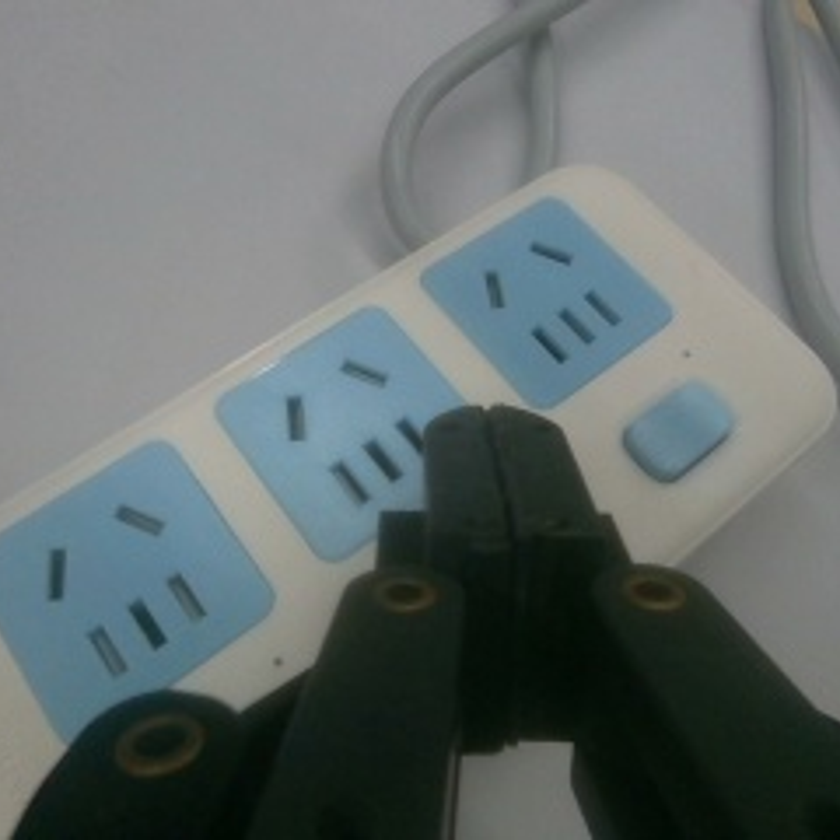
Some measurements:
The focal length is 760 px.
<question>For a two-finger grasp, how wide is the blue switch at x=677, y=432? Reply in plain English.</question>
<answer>1.1 centimetres wide.</answer>
